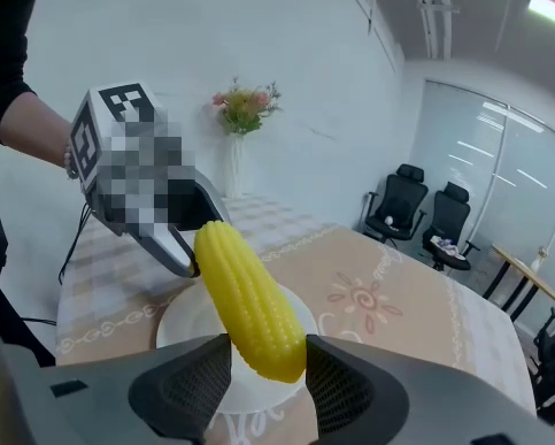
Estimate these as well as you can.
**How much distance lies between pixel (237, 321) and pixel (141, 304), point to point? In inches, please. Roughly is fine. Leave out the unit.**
6

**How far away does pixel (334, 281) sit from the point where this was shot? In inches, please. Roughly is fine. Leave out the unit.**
10

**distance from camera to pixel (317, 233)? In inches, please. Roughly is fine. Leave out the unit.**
16

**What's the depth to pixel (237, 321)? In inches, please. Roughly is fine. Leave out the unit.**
4

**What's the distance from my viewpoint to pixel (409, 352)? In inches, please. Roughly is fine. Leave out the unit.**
5

